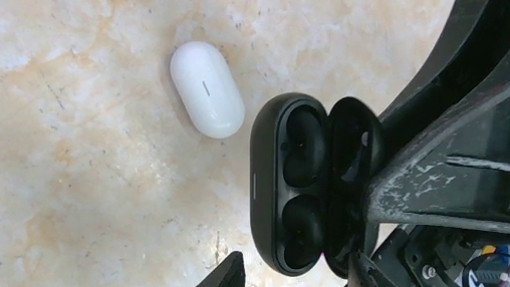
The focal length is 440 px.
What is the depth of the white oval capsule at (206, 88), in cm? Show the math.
Actual size ≈ 6.6 cm
Edges: (187, 43), (227, 136)
Size in the image = sqrt((227 - 187)^2 + (136 - 43)^2) = 101 px
Distance from the camera = focal length * actual size / size in the image = 440 * 6.6 / 101 = 28.8 cm
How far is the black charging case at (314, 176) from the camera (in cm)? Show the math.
Actual size ≈ 6.0 cm
Edges: (311, 267), (318, 100)
Size in the image = sqrt((318 - 311)^2 + (267 - 100)^2) = 167 px
Distance from the camera = focal length * actual size / size in the image = 440 * 6.0 / 167 = 15.8 cm
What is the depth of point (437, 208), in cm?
15.7
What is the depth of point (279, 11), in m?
0.35
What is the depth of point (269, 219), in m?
0.15
